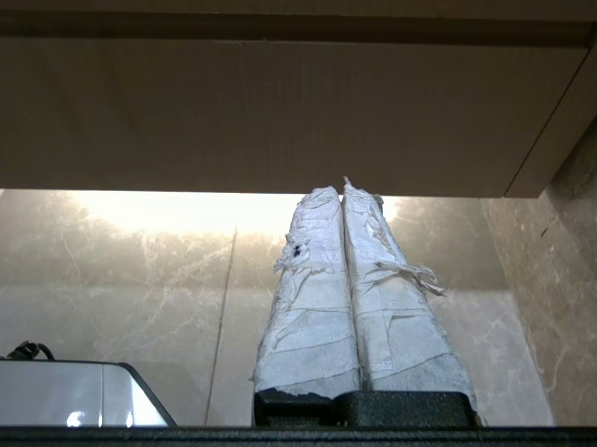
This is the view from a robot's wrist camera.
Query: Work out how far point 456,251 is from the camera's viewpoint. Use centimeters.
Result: 88.4 centimeters.
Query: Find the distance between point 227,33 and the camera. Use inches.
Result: 18.9 inches.
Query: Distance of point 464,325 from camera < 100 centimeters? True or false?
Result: True.
